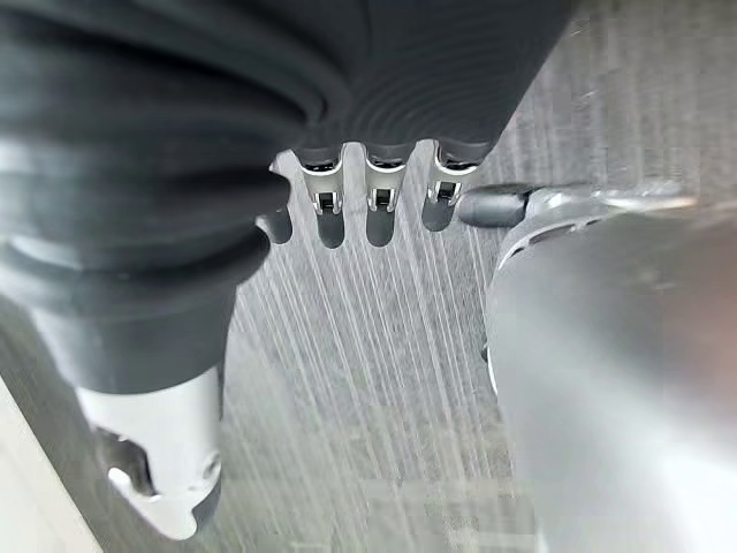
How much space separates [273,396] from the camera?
923 mm

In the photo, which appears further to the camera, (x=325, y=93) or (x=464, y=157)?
(x=464, y=157)

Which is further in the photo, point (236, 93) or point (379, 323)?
point (379, 323)

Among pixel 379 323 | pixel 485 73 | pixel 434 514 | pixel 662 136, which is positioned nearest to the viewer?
pixel 485 73

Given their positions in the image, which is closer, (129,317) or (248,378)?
(129,317)

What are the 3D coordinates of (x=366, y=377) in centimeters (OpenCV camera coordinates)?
(3.6, 18.2, 79.8)

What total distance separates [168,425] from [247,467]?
3.733 ft

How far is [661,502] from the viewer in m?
0.120

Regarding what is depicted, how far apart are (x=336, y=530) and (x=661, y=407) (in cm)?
110.6

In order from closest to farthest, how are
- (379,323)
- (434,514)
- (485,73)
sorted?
(485,73)
(379,323)
(434,514)

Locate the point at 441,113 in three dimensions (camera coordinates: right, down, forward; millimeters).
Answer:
(22, -44, 88)

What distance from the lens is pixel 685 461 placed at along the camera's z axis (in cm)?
11.9

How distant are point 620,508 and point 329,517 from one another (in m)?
1.053

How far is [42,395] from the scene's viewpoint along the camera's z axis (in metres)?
1.177

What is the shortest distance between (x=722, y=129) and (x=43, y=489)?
195.5 cm

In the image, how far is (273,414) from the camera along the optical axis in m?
0.946

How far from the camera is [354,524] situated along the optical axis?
3.257 feet

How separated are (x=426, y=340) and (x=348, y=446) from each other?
1.207ft

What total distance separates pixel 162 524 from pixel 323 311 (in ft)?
2.243

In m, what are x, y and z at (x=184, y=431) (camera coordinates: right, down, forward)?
(-0.035, 0.029, 0.077)

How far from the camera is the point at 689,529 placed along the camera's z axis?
112 millimetres

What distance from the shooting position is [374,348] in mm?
764

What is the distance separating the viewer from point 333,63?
0.205 ft
